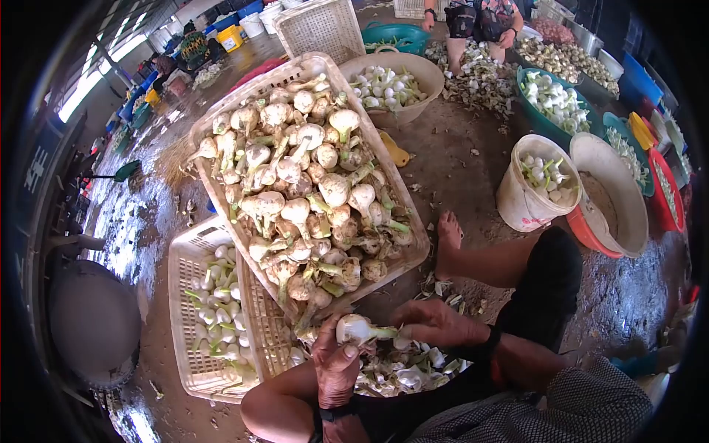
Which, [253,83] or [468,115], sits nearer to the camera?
[253,83]

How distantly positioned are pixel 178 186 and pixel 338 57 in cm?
135.8

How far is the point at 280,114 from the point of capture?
1.197 feet

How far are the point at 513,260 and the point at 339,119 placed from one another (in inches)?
16.89

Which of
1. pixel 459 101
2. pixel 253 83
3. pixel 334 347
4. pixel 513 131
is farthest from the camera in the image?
pixel 459 101

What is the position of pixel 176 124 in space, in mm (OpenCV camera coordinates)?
(-2007, -1133, 1645)

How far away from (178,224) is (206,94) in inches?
68.84

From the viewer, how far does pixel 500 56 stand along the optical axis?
0.874 meters

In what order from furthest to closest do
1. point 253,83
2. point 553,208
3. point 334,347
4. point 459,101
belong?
point 459,101
point 553,208
point 253,83
point 334,347

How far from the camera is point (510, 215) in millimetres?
668

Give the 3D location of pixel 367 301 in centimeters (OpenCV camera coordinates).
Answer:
(2.0, 23.2, 69.7)

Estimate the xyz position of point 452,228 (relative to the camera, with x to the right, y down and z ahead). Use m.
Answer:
(0.300, -0.003, 0.700)

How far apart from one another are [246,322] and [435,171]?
0.807 m

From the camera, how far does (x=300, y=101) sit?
380 mm

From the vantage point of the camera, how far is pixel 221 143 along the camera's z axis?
0.389 meters

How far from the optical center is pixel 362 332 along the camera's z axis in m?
0.282

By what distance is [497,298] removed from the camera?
2.070 ft

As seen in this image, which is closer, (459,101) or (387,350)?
(387,350)

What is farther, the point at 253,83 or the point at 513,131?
the point at 513,131

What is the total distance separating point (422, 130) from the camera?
0.905 meters

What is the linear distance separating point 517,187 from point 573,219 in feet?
1.021

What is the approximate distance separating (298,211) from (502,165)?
2.836 ft

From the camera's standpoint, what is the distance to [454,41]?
0.852 metres
